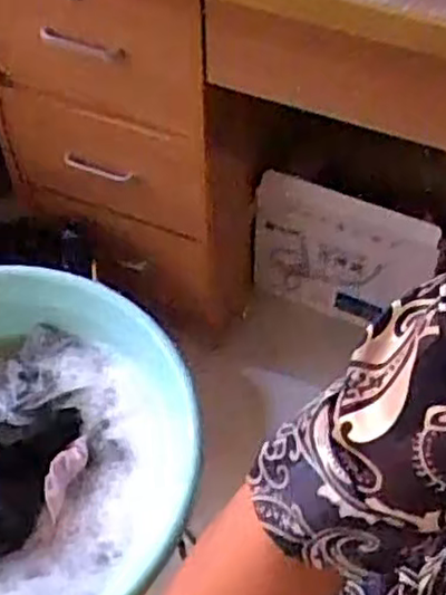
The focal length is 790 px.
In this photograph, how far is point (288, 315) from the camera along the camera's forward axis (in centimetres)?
143.5

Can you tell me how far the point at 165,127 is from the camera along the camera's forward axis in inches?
42.88

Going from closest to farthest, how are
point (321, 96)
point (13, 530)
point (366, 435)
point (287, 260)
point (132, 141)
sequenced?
point (366, 435), point (13, 530), point (321, 96), point (132, 141), point (287, 260)

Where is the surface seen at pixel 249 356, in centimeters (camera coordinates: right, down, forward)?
(4.9, 11.1, 145.3)

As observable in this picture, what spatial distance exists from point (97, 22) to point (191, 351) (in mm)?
624

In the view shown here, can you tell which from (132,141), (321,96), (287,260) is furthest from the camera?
(287,260)

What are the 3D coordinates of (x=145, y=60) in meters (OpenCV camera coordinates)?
(-0.096, -0.295, 1.002)

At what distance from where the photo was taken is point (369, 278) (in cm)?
130.2

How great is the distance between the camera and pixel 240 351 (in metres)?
1.435

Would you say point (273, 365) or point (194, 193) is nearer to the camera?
point (194, 193)

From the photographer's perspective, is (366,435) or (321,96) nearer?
(366,435)

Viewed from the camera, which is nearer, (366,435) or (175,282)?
(366,435)

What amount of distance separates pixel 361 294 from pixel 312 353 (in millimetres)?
189

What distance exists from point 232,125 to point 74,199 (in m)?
0.262

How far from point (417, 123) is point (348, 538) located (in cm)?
51.9

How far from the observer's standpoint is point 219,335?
141.5 cm

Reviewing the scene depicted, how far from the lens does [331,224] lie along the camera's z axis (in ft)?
4.075

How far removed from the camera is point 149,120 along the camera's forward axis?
107.0 cm

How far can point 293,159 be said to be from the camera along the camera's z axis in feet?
4.156

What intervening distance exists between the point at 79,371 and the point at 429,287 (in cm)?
42.6

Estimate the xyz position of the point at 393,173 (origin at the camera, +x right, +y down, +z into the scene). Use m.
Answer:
(0.294, -0.212, 1.359)

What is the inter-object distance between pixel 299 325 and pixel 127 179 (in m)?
0.473

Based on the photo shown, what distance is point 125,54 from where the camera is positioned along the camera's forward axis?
993 millimetres
